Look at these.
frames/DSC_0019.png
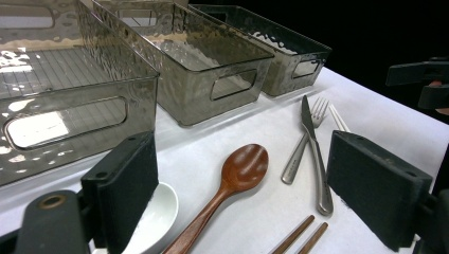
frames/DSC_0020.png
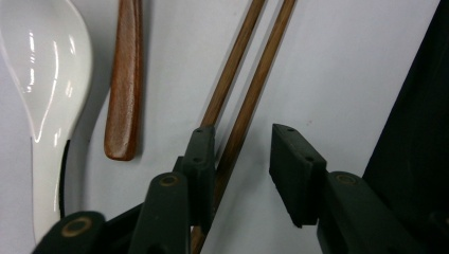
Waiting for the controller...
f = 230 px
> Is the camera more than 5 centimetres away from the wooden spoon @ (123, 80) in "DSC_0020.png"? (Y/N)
Y.
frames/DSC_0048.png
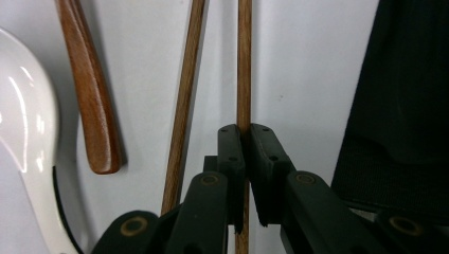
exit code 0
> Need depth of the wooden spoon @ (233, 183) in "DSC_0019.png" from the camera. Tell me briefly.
Close to 21.5 centimetres.
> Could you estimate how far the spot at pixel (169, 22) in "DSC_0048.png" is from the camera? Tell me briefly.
I'd estimate 10.8 centimetres.
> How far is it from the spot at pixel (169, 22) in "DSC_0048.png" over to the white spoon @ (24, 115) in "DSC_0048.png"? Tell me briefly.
About 8.0 centimetres, straight-line.
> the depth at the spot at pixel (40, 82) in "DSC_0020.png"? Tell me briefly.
10.5 centimetres or so.
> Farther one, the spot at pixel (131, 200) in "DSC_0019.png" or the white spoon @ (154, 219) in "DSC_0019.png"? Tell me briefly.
The white spoon @ (154, 219) in "DSC_0019.png".
